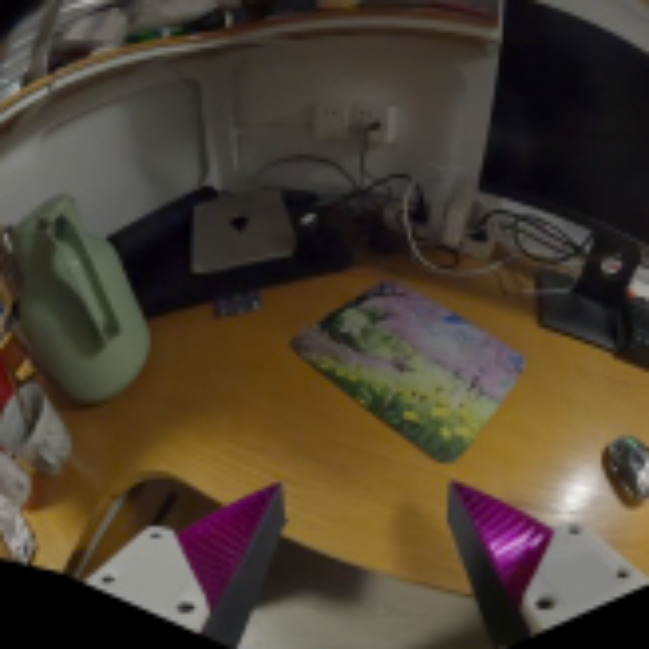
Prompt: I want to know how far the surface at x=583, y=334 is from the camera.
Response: 453 millimeters

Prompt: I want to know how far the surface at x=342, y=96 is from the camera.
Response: 646 millimeters

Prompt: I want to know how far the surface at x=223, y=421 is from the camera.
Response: 384 millimeters

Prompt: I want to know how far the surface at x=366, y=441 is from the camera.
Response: 360 millimeters

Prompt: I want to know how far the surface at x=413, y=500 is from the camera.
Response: 305 millimeters

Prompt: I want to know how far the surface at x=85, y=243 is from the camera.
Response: 263 millimeters

